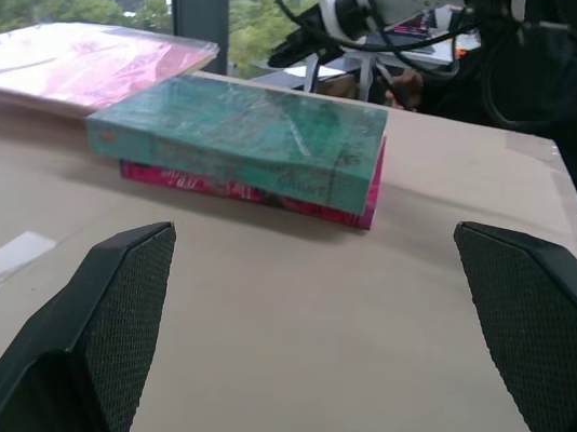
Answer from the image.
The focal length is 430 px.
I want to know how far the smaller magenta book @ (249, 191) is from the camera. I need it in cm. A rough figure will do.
35 cm
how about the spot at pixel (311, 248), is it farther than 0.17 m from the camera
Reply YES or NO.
YES
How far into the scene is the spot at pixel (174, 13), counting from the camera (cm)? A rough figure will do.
98 cm
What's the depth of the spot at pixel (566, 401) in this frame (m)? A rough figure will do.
0.06 m
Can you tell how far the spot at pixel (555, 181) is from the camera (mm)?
459 mm
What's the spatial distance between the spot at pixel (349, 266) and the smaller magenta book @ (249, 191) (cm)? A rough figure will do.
10 cm
